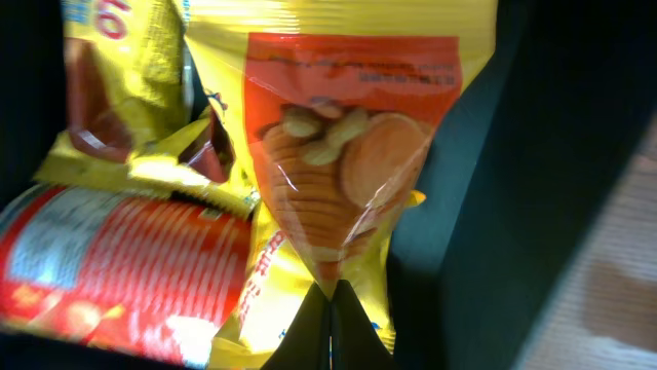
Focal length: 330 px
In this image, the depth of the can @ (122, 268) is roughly 4.7 in.
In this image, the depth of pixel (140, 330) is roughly 4.8 in.
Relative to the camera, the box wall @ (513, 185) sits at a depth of 5.1 in.
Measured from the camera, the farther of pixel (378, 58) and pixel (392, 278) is pixel (392, 278).
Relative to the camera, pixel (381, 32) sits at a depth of 2.8 in.
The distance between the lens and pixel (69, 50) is 4.6 in.
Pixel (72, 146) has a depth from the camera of 5.1 in.
